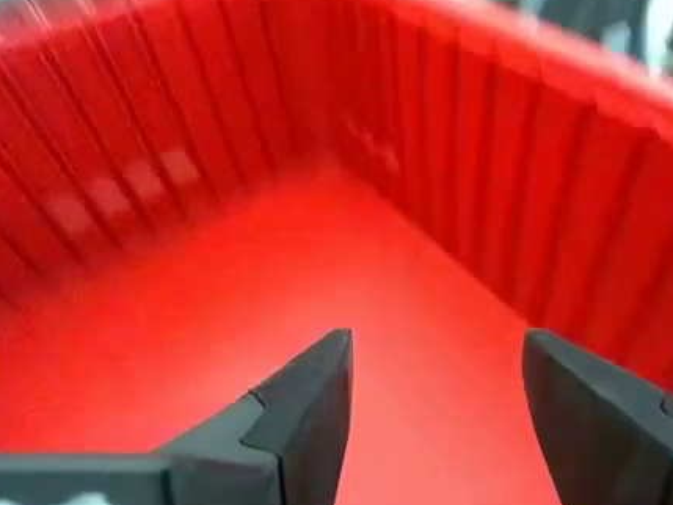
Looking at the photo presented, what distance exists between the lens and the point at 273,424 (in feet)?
0.215

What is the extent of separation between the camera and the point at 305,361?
8.8 cm

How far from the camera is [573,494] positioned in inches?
3.11

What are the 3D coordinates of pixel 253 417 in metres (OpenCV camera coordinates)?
(-0.011, 0.022, 0.067)

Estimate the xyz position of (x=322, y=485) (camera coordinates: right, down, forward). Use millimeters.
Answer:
(-2, 36, 79)

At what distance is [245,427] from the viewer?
0.213ft

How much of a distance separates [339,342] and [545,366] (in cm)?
3.8

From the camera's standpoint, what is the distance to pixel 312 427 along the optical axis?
0.236 feet

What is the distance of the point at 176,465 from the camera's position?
0.124 ft

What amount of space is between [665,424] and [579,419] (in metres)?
0.018

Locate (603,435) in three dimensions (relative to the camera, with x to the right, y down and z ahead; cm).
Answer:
(3.9, 2.6, 6.9)

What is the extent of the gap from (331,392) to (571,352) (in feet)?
0.142

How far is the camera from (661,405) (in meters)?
0.065

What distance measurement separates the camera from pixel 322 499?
0.260 feet

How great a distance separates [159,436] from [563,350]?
264 millimetres

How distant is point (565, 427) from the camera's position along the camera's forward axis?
8.1 centimetres
